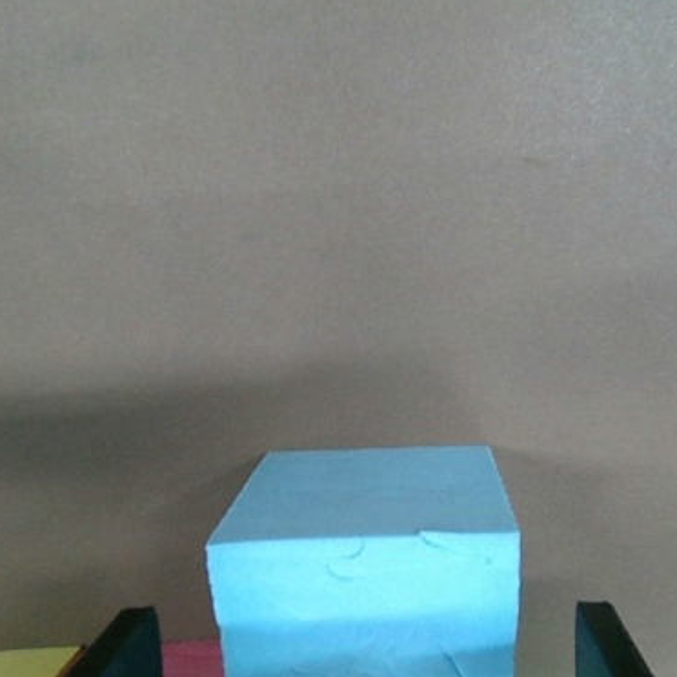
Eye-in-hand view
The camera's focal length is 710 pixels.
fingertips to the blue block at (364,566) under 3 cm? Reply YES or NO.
NO
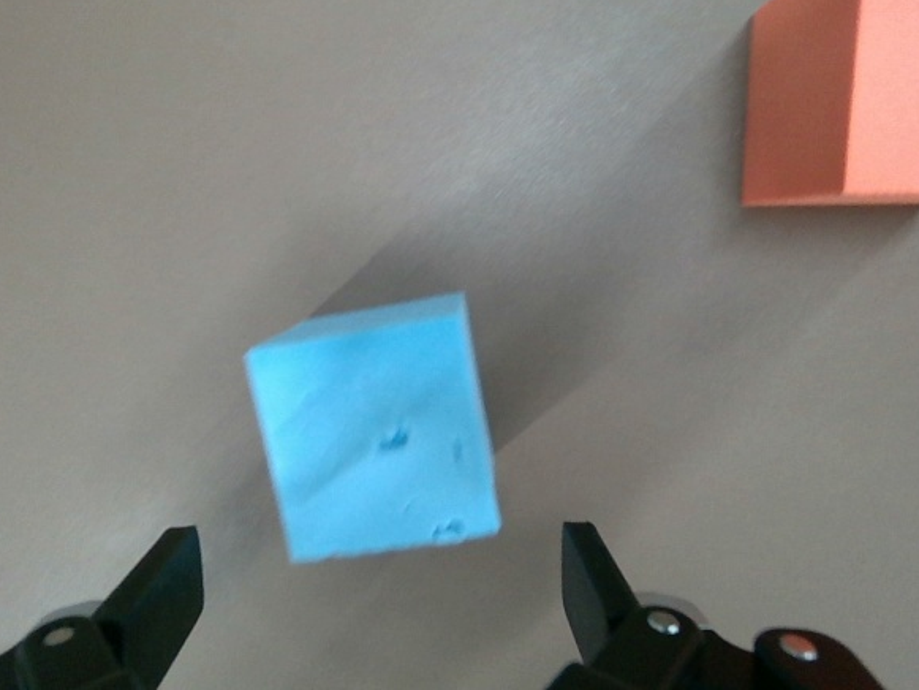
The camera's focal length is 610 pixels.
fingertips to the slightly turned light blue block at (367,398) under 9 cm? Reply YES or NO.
YES
